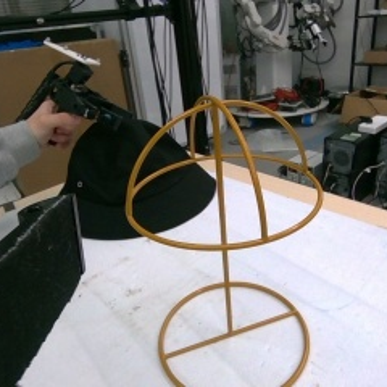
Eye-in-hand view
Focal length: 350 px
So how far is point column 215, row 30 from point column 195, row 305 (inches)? 91.1 in
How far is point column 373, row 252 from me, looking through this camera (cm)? 47.2 cm
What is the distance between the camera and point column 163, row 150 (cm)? 65.8 cm
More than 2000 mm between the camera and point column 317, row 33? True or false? true
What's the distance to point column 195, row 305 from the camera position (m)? 0.424 m
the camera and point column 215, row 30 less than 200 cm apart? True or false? false
